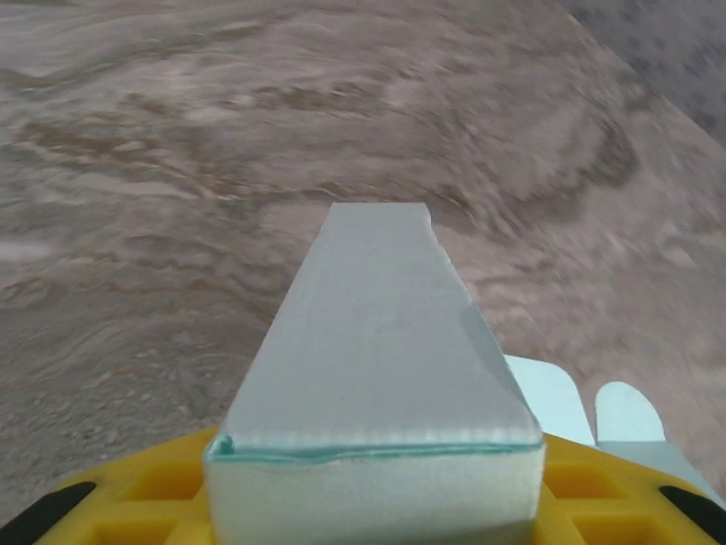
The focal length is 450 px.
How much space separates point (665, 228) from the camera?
0.42m

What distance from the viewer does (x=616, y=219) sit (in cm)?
40.4

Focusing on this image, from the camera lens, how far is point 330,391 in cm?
6.1

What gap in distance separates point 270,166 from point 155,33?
0.16m

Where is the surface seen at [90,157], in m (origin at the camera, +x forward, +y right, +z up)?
(0.284, -0.180, 0.075)

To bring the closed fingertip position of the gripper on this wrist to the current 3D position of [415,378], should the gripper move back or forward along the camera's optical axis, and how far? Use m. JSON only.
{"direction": "back", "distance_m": 0.030}

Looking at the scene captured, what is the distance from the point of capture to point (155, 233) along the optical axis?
0.892 feet

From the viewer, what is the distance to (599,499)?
6.2 cm

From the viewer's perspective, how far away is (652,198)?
0.44 meters

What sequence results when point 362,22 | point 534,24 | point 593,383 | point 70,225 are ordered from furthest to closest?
point 534,24, point 362,22, point 593,383, point 70,225

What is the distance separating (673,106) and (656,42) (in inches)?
4.18

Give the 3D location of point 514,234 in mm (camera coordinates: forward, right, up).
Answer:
(358, 117, 31)

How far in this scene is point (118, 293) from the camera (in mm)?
248

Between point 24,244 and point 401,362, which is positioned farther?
point 24,244

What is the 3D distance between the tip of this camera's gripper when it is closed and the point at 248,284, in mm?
197

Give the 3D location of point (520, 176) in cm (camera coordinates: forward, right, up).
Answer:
(39.5, 13.5, 8.6)

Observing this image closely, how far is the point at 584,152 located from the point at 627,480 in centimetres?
44.6

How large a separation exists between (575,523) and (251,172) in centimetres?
30.0

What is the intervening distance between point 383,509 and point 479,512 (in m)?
0.01

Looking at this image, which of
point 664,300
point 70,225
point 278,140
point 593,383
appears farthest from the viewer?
point 664,300

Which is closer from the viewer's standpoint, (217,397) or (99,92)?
(217,397)

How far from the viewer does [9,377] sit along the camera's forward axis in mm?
214

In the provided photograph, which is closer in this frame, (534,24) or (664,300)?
(664,300)

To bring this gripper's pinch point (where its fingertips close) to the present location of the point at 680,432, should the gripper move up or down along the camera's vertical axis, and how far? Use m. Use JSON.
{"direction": "down", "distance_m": 0.076}

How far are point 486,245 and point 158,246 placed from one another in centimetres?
23.0

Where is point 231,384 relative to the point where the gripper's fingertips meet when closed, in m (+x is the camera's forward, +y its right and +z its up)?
(0.149, -0.076, -0.025)

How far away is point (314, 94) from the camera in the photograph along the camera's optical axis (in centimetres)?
37.3
